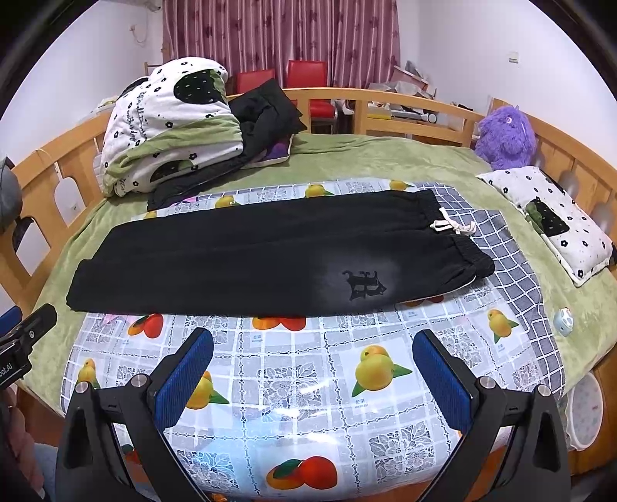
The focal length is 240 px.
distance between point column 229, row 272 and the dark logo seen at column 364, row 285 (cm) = 23.0
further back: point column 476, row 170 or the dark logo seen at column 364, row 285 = point column 476, row 170
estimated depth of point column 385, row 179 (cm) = 66.8
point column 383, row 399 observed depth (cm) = 25.9
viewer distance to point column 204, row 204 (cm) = 59.9
